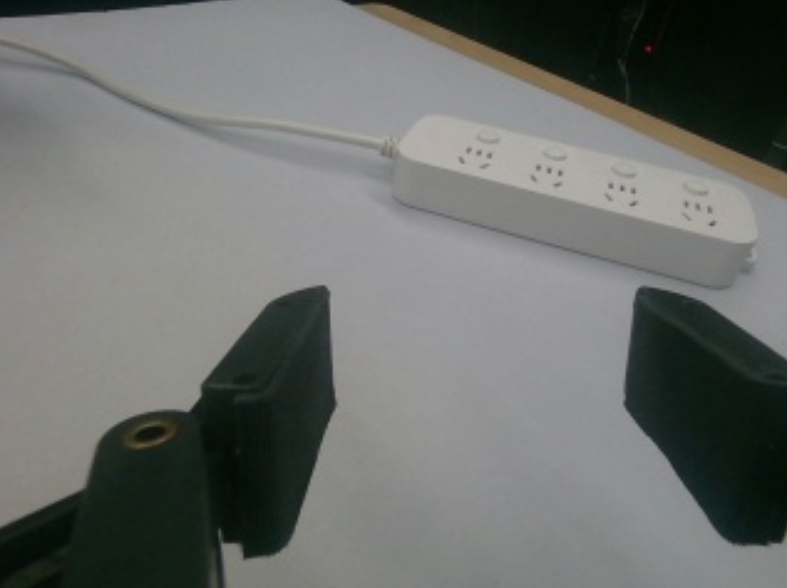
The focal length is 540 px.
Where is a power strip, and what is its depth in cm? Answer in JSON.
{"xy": [574, 197], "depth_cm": 28.8}
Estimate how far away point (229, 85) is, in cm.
42.3
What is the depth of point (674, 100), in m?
1.854
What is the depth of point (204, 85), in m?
0.417
